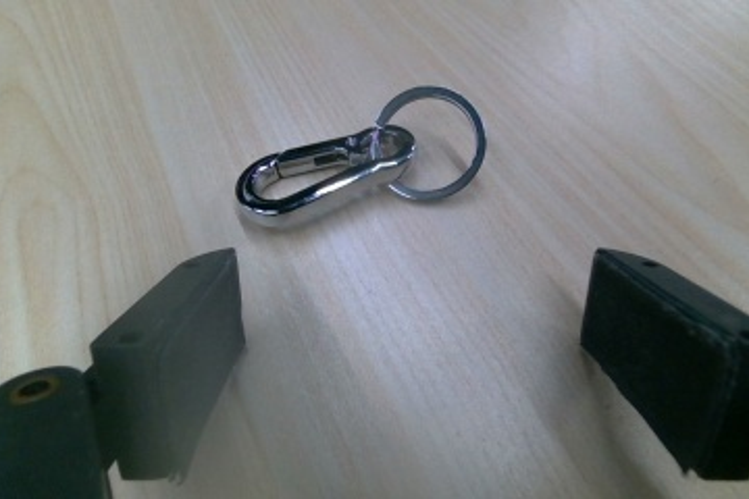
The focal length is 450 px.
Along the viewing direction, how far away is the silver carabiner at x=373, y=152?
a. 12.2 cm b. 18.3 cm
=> a. 12.2 cm
